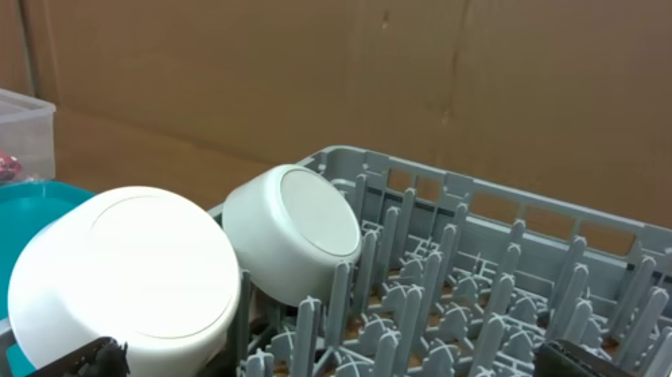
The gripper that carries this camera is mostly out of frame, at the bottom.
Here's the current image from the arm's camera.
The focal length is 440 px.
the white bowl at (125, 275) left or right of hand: Left
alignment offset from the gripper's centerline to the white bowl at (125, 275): Left by 103 mm, down by 54 mm
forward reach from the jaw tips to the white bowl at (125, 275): 112 mm
